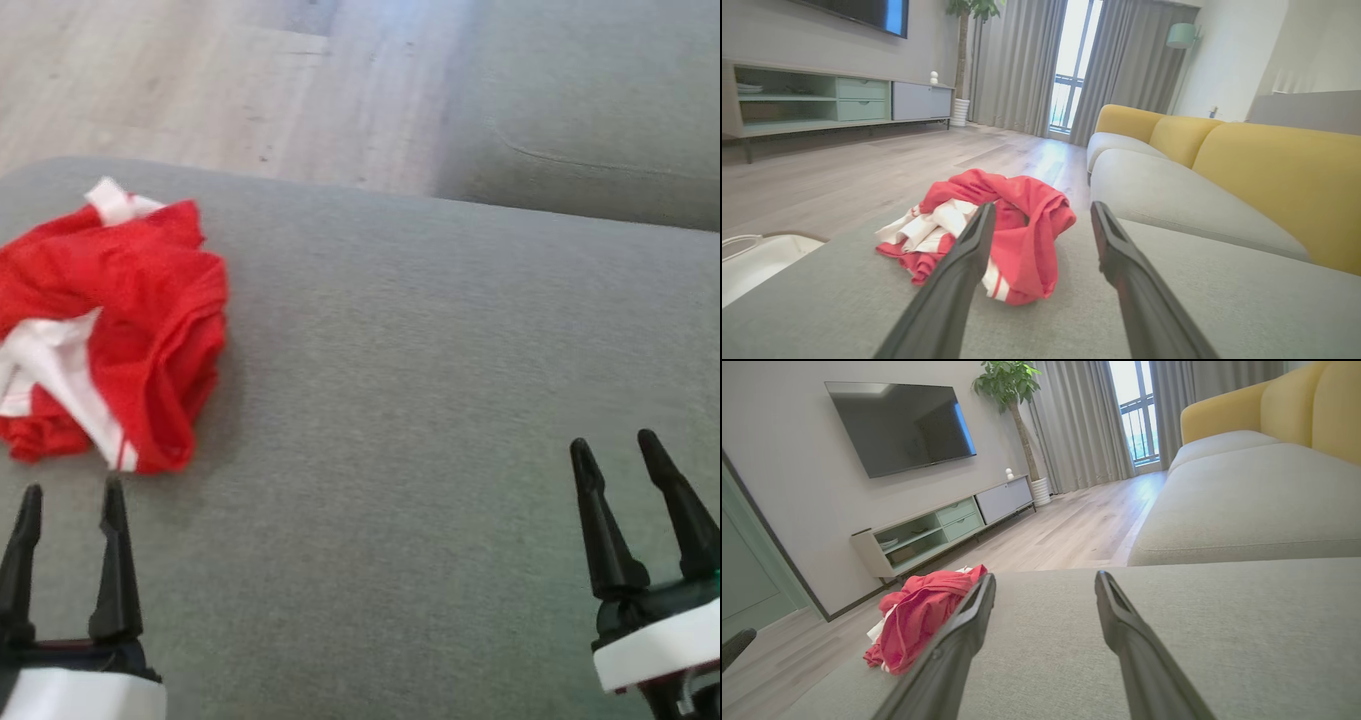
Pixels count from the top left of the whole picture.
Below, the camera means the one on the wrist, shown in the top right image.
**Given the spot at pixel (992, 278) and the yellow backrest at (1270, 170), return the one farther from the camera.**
yellow backrest at (1270, 170)

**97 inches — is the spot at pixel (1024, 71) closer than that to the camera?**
nope

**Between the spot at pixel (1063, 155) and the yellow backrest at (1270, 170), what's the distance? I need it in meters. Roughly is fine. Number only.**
2.06

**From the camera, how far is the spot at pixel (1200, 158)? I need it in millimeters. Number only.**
1527

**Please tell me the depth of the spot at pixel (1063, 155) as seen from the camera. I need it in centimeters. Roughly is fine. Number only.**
286

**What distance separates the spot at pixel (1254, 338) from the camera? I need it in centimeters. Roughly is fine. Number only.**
25

